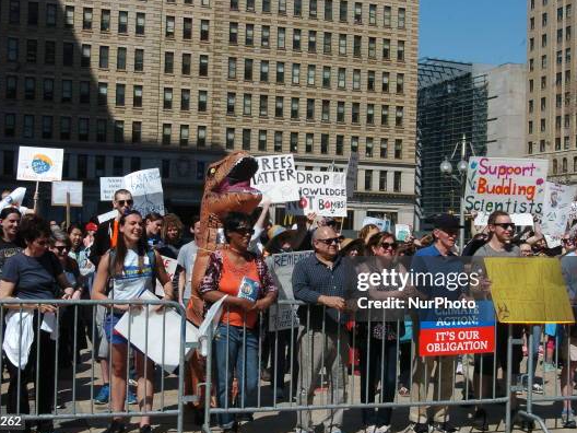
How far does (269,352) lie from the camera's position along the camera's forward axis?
1054 cm

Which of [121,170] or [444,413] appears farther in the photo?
[121,170]

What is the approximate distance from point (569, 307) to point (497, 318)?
748 mm

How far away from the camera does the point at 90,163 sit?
75.8 meters

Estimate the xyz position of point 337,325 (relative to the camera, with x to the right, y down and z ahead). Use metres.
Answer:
(0.42, 0.94, 7.51)

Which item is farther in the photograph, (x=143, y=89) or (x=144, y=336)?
(x=143, y=89)

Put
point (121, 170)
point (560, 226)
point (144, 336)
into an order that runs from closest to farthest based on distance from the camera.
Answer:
point (144, 336)
point (560, 226)
point (121, 170)

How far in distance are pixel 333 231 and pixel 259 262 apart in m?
0.70

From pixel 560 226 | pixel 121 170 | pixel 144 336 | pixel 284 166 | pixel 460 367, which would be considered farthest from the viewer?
pixel 121 170

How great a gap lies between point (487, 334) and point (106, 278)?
136 inches

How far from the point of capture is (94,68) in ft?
250

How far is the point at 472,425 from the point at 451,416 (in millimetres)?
555

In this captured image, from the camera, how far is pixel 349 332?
8.10m

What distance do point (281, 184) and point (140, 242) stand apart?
572 cm

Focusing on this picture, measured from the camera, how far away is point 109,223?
9.70 meters

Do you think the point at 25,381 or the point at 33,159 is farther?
the point at 33,159

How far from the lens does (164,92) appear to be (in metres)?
77.7

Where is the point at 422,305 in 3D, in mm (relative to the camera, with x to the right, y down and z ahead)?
(1184, 788, 7679)

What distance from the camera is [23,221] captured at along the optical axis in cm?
729

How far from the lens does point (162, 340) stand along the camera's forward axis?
7137mm

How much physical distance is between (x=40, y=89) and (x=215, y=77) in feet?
50.4

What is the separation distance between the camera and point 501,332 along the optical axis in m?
8.14

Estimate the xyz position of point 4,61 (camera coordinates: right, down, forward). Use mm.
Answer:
(-24189, -13189, 73854)
